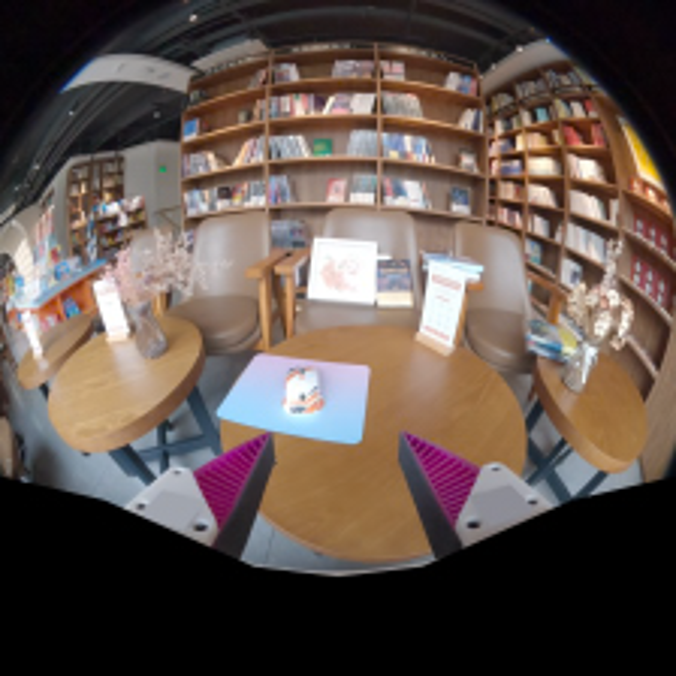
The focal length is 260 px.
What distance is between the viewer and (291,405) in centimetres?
43.6

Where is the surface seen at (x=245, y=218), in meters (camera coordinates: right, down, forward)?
(-0.454, -0.582, 1.156)

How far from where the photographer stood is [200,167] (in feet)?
5.50

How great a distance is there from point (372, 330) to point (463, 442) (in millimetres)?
399

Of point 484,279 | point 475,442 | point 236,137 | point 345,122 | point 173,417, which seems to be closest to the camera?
point 475,442

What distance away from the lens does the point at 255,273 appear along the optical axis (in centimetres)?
86.9

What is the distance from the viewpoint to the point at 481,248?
1.09 meters

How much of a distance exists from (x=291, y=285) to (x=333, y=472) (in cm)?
78.6

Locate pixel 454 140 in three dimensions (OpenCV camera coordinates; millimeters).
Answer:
(1001, -1693, 1618)

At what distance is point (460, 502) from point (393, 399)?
0.42 m

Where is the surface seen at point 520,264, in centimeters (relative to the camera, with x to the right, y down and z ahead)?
(94.8, -37.8, 109.1)

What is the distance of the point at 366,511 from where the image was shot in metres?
0.30

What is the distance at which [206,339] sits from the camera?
864 mm

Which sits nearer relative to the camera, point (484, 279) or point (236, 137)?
point (484, 279)

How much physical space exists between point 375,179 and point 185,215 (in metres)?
1.69

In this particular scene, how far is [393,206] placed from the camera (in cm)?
178.4

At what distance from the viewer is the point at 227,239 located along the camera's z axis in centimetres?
116.9

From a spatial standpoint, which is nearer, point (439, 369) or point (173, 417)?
point (439, 369)

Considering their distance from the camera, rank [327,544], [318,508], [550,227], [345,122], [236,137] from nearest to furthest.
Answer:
[327,544] → [318,508] → [345,122] → [236,137] → [550,227]

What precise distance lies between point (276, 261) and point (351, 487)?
88.6cm

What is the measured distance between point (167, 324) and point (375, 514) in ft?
2.59

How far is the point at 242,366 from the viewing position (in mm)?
1417

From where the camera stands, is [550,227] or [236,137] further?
[550,227]
